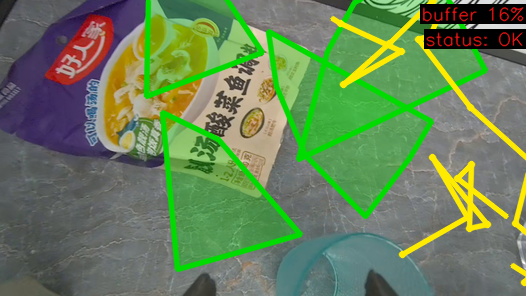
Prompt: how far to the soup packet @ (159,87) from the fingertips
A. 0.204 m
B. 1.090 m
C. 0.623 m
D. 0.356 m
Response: A.

